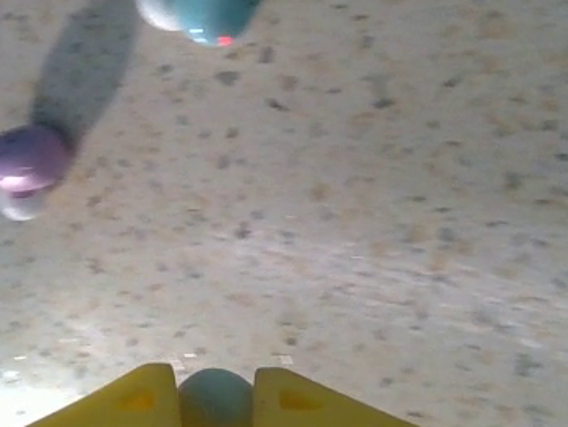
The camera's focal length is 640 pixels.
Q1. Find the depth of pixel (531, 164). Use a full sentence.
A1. Pixel (531, 164) has a depth from the camera of 4.5 in.

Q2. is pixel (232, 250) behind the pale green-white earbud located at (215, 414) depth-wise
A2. yes

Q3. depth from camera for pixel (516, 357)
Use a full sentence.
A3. The scene depth at pixel (516, 357) is 5.1 in.

